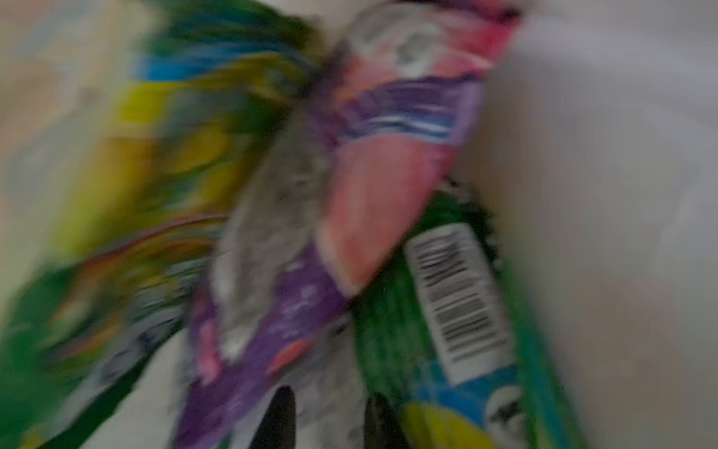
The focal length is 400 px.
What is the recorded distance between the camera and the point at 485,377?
0.320 ft

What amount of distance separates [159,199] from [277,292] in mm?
45

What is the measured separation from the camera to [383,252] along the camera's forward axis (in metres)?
0.104

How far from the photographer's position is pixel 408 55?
0.334ft

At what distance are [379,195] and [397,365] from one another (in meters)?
0.041

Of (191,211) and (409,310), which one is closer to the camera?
(409,310)

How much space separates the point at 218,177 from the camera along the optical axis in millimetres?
127

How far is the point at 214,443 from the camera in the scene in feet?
0.385

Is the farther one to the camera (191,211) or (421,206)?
(191,211)

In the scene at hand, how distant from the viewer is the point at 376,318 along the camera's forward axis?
0.372ft

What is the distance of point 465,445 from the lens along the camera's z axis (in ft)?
0.315

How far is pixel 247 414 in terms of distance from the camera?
0.117 m

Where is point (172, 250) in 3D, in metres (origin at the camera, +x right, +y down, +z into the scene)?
(-0.063, 0.008, 0.132)

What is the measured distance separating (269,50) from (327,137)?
1.31 inches

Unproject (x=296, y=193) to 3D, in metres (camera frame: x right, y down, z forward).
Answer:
(-0.019, -0.009, 0.118)

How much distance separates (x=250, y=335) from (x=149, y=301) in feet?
0.160

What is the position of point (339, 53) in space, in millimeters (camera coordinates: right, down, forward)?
(-7, -51, 122)

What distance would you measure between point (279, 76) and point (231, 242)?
53 millimetres

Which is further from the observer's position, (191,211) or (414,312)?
(191,211)

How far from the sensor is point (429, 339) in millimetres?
103
